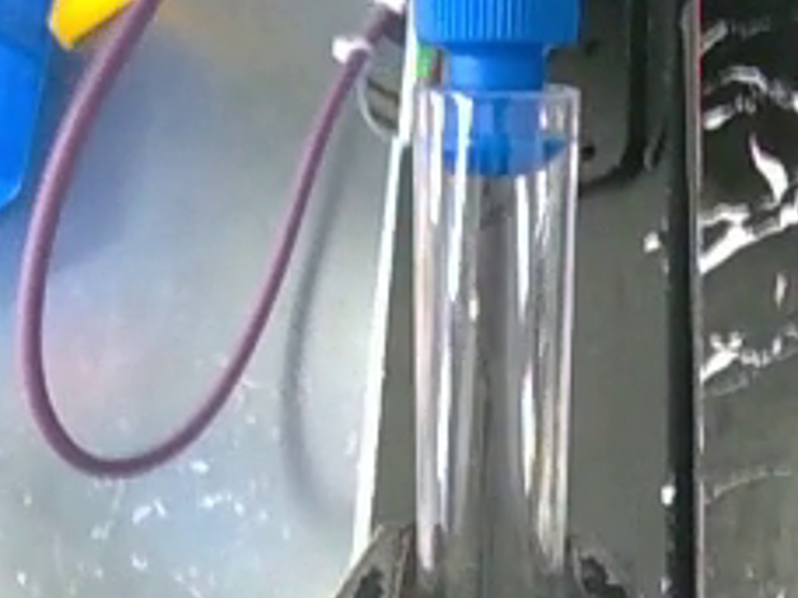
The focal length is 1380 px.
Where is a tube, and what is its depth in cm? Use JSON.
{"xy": [498, 155], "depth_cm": 10.7}
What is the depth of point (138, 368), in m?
0.600
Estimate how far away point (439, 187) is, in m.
0.110
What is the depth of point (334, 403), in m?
0.495
